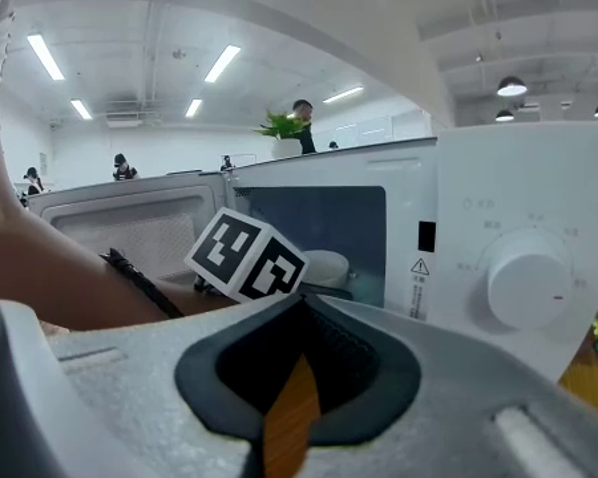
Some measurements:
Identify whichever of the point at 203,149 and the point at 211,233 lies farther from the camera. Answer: The point at 203,149.
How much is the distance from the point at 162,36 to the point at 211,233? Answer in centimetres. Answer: 398 centimetres.
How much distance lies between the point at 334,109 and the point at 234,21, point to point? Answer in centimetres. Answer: 353 centimetres.
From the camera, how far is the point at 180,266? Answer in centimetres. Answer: 34 centimetres.
